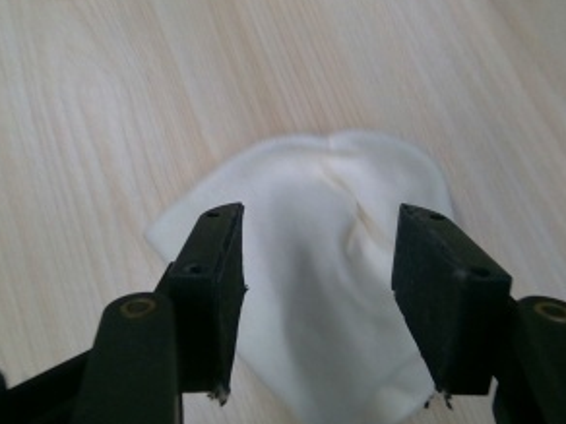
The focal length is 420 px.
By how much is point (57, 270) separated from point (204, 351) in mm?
103

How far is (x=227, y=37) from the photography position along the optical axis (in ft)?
0.505

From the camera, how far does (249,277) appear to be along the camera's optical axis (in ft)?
0.447

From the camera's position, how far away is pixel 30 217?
153 mm

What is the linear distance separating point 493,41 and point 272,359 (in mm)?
134

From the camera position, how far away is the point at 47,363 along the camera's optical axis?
148 mm

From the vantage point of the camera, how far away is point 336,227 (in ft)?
0.431

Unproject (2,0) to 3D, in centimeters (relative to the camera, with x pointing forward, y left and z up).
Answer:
(16.0, 10.9, 8.2)

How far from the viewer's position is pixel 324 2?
154mm

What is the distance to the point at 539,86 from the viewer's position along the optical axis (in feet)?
0.486

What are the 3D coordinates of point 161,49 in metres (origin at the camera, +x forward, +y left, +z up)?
(0.155, 0.045, 0.061)

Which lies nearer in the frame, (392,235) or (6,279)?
(392,235)

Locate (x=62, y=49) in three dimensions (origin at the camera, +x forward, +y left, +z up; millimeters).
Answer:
(157, 83, 62)

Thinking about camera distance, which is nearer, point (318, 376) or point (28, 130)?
point (318, 376)

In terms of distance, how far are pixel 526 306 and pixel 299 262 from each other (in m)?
0.073

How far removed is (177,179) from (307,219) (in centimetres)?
5.1

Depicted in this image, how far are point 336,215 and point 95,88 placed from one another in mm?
101

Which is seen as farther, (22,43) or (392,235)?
(22,43)

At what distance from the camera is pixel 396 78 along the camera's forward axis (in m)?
0.151

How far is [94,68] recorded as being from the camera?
156mm

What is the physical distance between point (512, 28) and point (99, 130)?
0.506 ft
